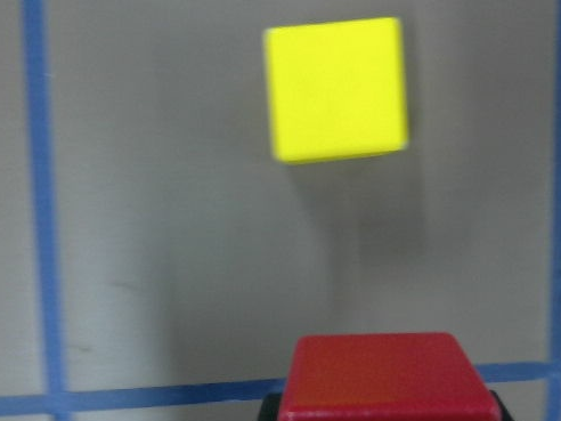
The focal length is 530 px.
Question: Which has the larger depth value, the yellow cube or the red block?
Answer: the yellow cube

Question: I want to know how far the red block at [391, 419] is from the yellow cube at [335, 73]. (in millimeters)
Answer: 132 mm

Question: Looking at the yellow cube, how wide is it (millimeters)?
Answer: 52 mm

